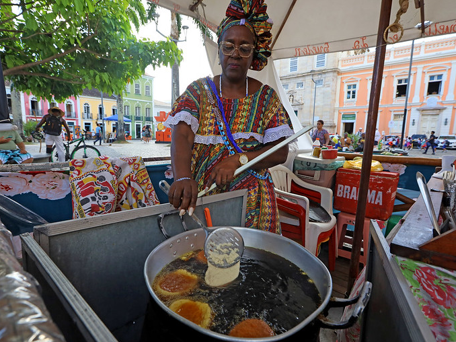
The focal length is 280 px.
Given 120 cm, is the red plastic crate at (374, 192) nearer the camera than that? no
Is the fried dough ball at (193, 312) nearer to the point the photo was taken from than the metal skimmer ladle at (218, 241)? yes
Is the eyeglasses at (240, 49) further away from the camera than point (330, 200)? no
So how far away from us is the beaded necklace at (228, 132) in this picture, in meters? 1.121 m
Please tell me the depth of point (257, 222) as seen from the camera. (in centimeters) 123.2 cm
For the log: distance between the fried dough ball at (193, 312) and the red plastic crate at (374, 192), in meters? 1.858 m
